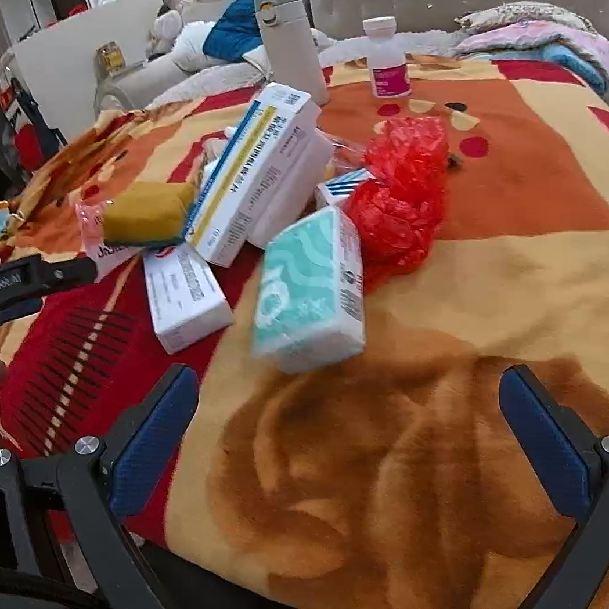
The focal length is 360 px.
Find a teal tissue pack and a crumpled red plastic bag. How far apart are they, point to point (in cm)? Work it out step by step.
Teal tissue pack: pixel (309, 290), depth ≈ 16.2 cm
Crumpled red plastic bag: pixel (402, 197), depth ≈ 19.3 cm
Offset across the image ≈ 6.8 cm
Depth offset = 19.3 - 16.2 = 3.1 cm
Distance = √(offset across the image² + depth offset²) = √(6.8² + 3.1²) = 7.5 cm
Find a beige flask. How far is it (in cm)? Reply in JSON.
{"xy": [289, 47], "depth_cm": 38.8}
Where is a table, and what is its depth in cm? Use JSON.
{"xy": [543, 262], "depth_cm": 18.5}
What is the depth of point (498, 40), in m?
0.819
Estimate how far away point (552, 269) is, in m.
0.179
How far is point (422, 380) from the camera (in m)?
0.158
